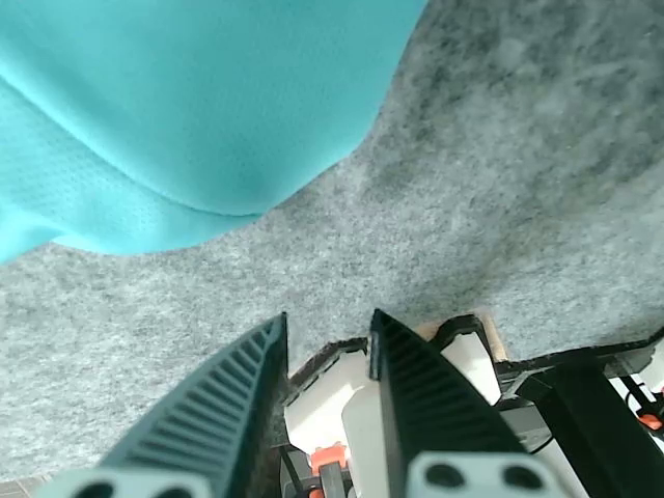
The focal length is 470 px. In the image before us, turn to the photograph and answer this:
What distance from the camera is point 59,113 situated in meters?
0.083

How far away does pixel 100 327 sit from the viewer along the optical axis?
155 mm

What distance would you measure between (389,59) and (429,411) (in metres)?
0.074

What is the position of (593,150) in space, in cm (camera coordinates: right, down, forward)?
(8.6, -3.2, 15.2)

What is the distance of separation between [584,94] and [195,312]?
0.139m

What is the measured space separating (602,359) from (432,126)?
22.0 centimetres

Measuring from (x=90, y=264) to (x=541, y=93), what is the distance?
136mm

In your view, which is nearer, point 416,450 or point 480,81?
point 416,450

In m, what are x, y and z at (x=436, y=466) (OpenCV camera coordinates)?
(0.017, 0.035, 0.075)

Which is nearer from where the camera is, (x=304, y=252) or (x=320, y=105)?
(x=320, y=105)

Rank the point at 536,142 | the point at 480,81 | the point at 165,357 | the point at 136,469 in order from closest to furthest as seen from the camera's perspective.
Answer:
the point at 136,469, the point at 480,81, the point at 536,142, the point at 165,357

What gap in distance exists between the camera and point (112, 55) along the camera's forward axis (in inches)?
3.31

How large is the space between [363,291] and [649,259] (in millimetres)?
140

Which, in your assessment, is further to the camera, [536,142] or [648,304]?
[648,304]

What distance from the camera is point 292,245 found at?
14.7 centimetres

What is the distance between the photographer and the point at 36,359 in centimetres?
15.8

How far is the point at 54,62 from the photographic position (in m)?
0.081

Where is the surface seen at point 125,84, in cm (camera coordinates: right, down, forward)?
(-3.8, -3.0, 8.6)

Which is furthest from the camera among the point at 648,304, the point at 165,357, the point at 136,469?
the point at 648,304

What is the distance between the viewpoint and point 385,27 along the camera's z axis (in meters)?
0.098

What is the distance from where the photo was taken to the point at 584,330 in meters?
0.248

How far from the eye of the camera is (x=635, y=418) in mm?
249
